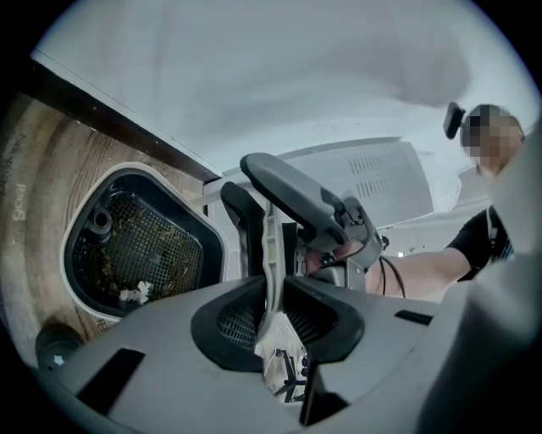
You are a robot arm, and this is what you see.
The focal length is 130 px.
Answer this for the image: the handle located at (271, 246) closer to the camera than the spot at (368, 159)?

Yes.

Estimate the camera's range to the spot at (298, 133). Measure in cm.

That's 31.4 centimeters.

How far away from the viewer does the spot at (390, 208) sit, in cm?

Maybe 28.4 centimeters.

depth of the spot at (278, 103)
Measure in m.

Close to 0.217 meters.

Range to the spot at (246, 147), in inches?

It's roughly 13.6 inches from the lens.

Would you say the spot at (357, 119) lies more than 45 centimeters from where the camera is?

No.

